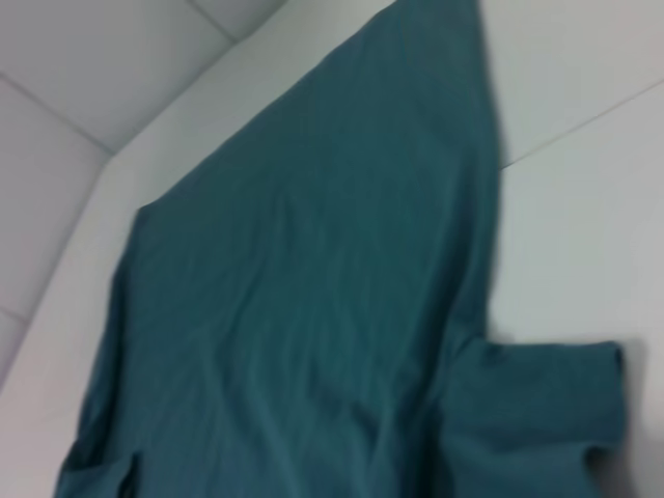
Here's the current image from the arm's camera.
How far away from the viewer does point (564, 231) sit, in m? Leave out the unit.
0.335
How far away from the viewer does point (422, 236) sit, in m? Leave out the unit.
0.410
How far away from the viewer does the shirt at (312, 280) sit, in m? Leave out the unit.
0.478
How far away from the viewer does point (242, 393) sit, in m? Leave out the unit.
0.460
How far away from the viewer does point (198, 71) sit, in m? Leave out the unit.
1.051
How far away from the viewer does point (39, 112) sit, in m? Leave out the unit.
1.139
